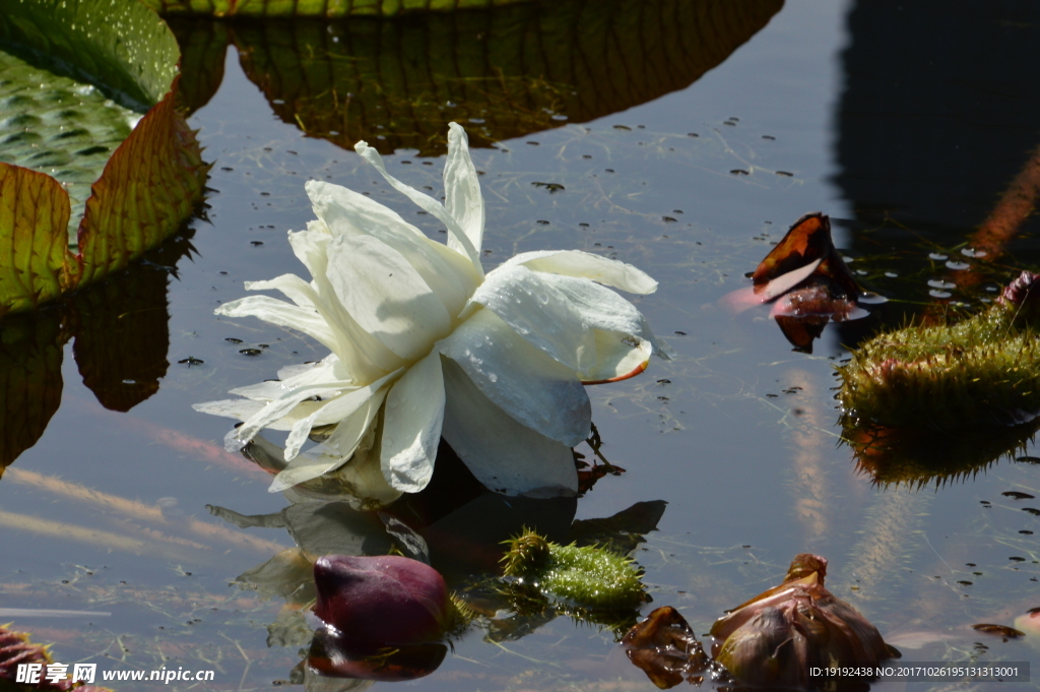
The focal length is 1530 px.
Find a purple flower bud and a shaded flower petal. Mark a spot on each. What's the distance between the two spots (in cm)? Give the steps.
Purple flower bud: at (379, 617), depth ≈ 80.4 cm
Shaded flower petal: at (396, 236), depth ≈ 91.3 cm
Gap in the image plane ≈ 20.7 cm
Depth gap = 91.3 − 80.4 = 10.9 cm
Distance = √(gap in the image plane² + depth gap²) = √(20.7² + 10.9²) = 23.4 cm
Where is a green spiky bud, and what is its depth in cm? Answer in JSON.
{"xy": [575, 572], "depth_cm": 83.8}
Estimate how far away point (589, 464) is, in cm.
95.2
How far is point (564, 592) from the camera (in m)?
0.83
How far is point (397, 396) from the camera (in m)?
0.92
